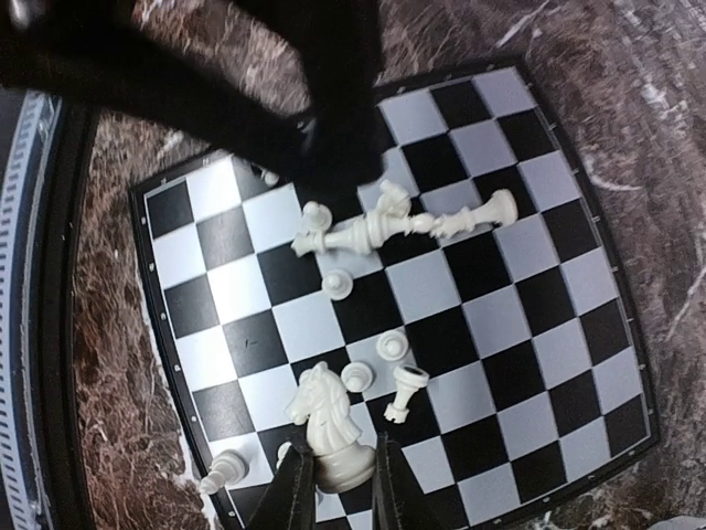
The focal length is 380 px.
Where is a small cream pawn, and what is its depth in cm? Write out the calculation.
Position in the image: (337, 284)
Opposite edges: (327, 295), (348, 274)
Span in pixels = √((348 − 327)² + (295 − 274)²) = 30 px
Actual span ≈ 1.5 cm
Depth = focal length × actual span / span in pixels = 380 × 1.5 / 30 = 19.0 cm
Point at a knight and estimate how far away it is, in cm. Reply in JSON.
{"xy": [322, 403], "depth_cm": 8.8}
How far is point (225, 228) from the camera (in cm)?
21.1
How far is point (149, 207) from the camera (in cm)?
21.9
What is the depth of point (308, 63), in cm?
4.8
